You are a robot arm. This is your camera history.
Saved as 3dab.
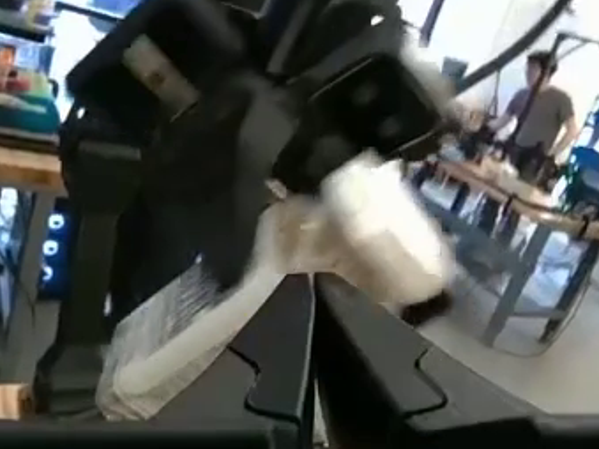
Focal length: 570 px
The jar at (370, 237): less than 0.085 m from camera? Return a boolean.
false
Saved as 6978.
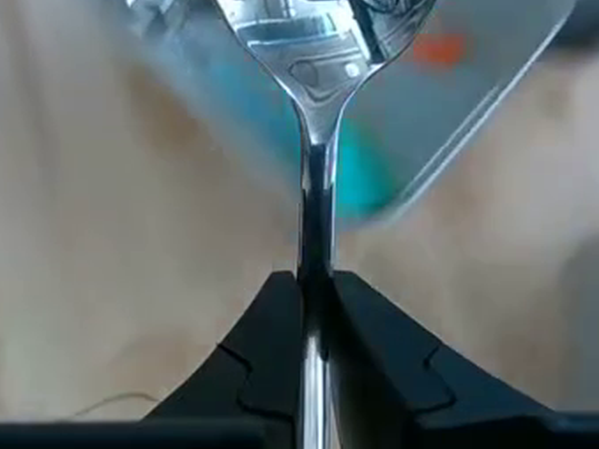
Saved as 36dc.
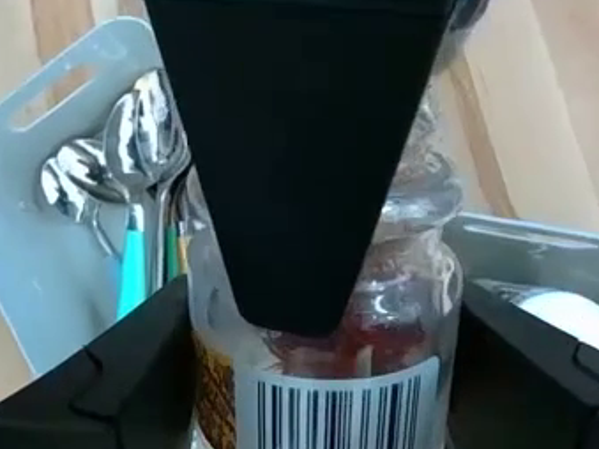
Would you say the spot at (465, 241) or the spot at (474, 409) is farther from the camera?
the spot at (465, 241)
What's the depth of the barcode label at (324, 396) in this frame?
0.07 m
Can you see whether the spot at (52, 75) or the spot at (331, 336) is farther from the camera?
the spot at (52, 75)
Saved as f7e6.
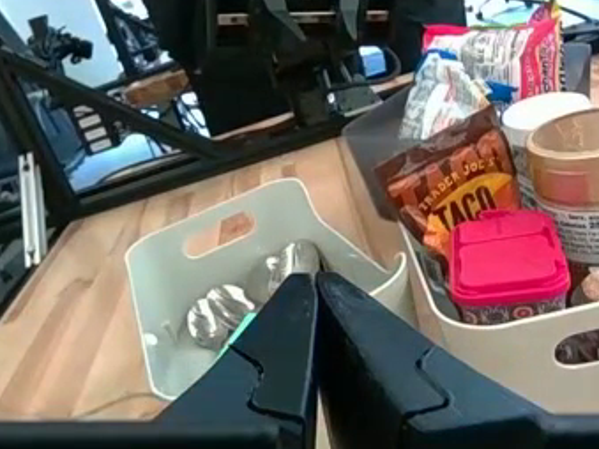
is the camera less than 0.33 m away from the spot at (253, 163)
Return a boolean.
false
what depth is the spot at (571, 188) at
0.26 m
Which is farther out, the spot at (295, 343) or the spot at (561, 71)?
the spot at (561, 71)
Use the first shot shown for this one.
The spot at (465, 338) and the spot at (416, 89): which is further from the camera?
the spot at (465, 338)
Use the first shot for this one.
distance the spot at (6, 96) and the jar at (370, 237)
1.78 m
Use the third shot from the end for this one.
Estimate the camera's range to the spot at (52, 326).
0.27 m
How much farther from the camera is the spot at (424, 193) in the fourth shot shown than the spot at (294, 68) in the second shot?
0.21 m
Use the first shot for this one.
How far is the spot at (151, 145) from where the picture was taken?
0.21 m
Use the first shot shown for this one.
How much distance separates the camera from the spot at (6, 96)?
1.67 m
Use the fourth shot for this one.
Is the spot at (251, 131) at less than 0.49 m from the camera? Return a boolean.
false
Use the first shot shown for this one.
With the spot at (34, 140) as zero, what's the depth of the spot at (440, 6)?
3.51 m
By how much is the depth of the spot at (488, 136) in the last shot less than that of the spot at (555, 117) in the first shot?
3.57 m
